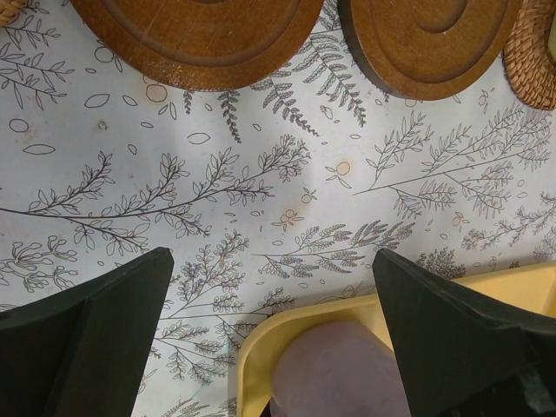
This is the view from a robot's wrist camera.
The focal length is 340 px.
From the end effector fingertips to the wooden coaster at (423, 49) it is 135 mm.
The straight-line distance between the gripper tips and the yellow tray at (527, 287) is 271 mm.
